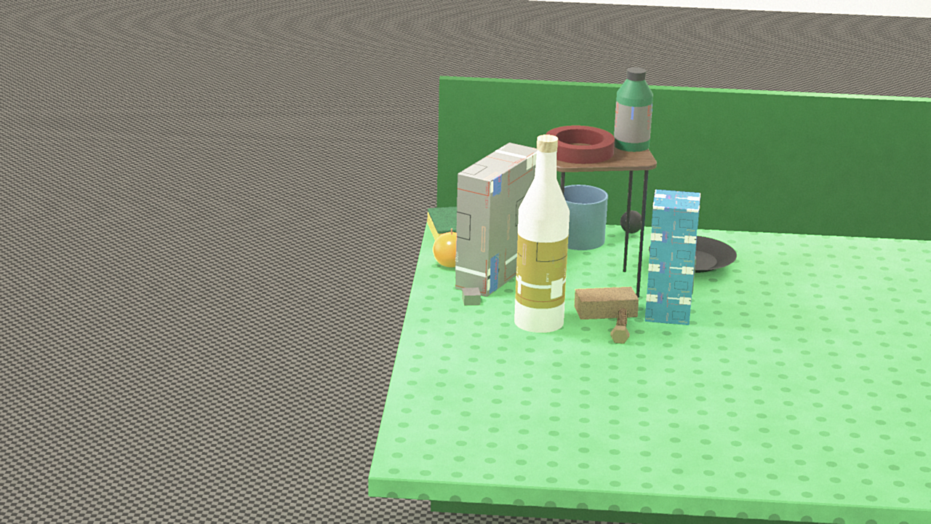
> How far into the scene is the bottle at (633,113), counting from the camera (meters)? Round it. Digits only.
2.8
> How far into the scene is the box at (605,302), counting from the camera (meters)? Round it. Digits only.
2.8
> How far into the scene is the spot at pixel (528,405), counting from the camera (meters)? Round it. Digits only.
2.5
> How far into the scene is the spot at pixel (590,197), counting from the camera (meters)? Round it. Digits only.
3.1
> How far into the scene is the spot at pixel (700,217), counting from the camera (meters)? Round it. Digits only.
3.5
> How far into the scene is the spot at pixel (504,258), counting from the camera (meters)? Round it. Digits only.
2.9
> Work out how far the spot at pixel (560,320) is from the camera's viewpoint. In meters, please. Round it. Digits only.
2.7
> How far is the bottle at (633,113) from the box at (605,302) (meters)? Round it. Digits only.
0.3
